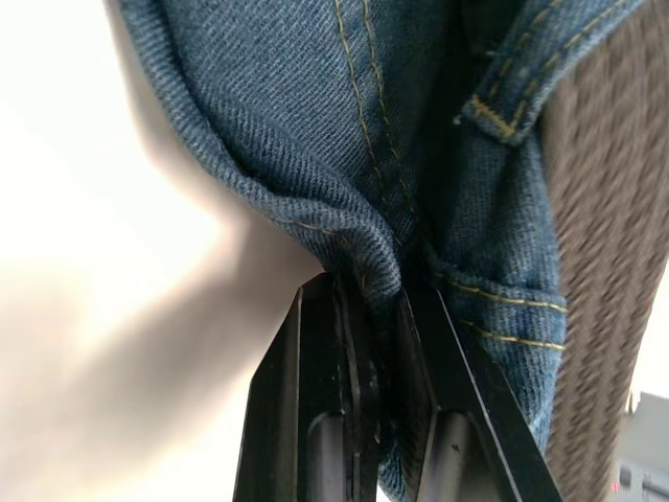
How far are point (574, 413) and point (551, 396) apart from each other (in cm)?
5.8

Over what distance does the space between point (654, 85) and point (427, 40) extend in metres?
0.045

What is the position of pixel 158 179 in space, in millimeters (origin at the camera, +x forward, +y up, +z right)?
(77, 13, -33)

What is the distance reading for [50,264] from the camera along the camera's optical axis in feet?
0.233

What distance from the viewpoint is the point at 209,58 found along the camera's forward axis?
0.066 meters

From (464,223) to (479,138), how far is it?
16 mm

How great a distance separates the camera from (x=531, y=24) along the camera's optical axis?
64mm

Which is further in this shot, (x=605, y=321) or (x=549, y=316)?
(x=605, y=321)

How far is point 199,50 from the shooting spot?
6.5cm

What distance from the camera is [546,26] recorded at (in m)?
0.063

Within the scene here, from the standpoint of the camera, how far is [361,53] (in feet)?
0.281

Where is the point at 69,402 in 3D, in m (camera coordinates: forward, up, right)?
(0.080, -0.031, -0.053)

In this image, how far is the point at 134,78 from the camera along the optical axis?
0.070 metres

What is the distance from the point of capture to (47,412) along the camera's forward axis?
7.8 centimetres

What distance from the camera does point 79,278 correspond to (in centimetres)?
7.5

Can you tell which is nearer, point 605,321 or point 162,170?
point 162,170

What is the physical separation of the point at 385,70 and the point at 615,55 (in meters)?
0.043

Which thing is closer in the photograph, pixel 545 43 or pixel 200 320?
pixel 545 43

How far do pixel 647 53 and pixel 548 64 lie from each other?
0.086 feet

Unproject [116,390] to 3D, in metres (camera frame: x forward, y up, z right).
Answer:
(0.085, -0.030, -0.046)

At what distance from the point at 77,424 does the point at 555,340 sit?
9.5 cm
